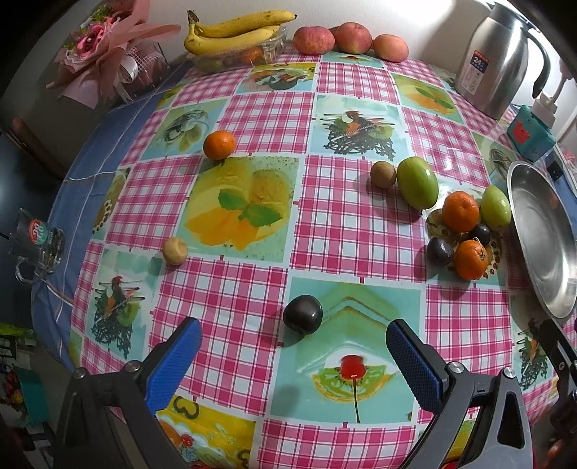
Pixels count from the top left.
[request] Need the closer of the surface at x=463, y=172 and the surface at x=269, y=347 to the camera.
[reply] surface at x=269, y=347
[request] Now find how far the surface at x=317, y=358 is from the surface at x=308, y=68. Give it in cm. Roughly is fine. Just the number.
[reply] 41
[request] How far from the surface at x=481, y=226 is the surface at x=463, y=172 (cm)? Roughly is fine. Just the number.
[reply] 9
[request] Depth reading at the surface at x=322, y=372 (cm)? Roughly is fine. Just the number.
[reply] 15
[request] From the camera, how far is the surface at x=481, y=226 (cm)? Roughly is fine. Just the number.
[reply] 16
[request] Is the surface at x=317, y=358 more than 10 cm from where the picture was taken?
[reply] Yes.
